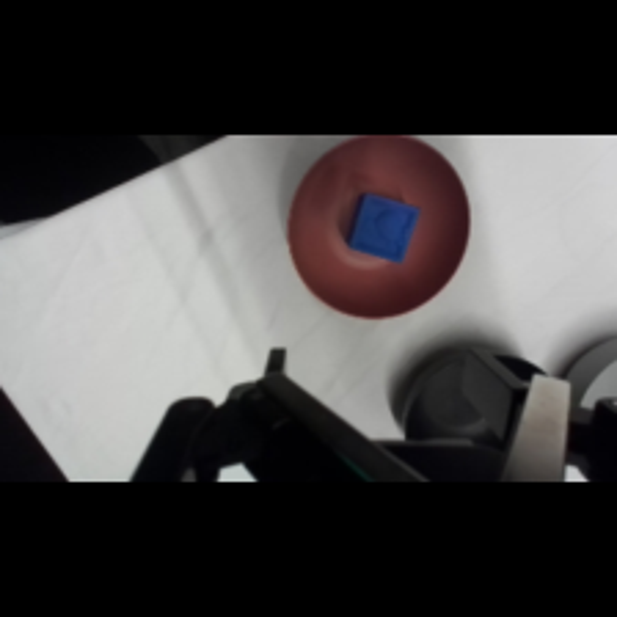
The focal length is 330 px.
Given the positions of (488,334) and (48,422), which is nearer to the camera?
(488,334)

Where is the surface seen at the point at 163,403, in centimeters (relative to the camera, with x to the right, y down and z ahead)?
(-19.6, 12.2, 44.7)

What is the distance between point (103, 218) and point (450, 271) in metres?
0.386

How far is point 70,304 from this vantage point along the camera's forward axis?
0.413m

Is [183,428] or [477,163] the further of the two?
[477,163]

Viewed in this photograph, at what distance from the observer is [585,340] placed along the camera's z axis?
0.408m

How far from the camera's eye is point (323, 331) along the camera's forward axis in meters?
0.414

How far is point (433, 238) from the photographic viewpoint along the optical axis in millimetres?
354

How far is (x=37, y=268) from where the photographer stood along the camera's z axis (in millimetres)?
401

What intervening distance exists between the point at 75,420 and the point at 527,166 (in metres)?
0.641

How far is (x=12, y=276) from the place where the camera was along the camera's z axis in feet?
1.329

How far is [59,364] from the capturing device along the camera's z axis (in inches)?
17.15

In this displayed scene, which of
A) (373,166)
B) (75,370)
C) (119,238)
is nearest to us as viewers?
(373,166)

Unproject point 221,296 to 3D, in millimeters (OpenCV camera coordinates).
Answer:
(-107, -20, 404)

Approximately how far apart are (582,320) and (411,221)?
25.3 cm

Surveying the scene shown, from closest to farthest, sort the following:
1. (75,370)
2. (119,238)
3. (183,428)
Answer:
(183,428)
(119,238)
(75,370)

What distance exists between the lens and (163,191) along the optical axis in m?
0.373

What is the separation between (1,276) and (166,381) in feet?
0.764

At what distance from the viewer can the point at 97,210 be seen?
0.381m

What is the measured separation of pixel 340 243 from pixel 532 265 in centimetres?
22.5

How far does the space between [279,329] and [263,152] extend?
0.202 m

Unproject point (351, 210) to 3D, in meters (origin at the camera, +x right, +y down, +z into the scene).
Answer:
(0.046, -0.113, 0.369)

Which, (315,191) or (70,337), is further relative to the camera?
(70,337)
